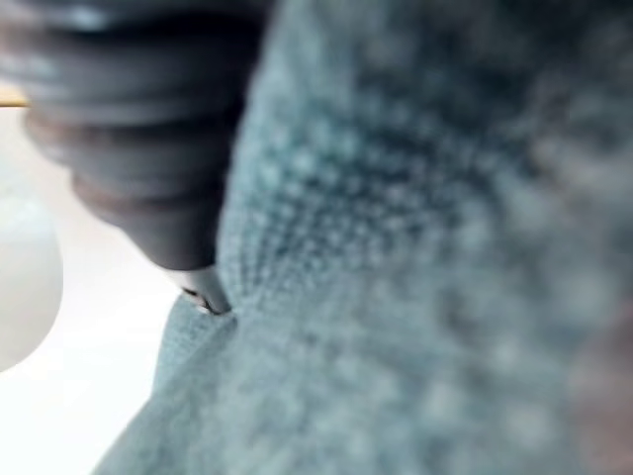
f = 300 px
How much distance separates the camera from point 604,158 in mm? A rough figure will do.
Its depth is about 26 mm.
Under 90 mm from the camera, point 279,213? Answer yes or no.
yes
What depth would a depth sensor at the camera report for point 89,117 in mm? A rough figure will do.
About 71 mm from the camera.
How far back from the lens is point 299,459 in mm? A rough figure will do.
41 mm, roughly.
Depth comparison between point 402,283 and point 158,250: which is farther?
Point 158,250 is the more distant one.
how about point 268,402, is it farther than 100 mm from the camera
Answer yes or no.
no
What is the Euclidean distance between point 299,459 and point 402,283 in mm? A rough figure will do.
Just about 28 mm.
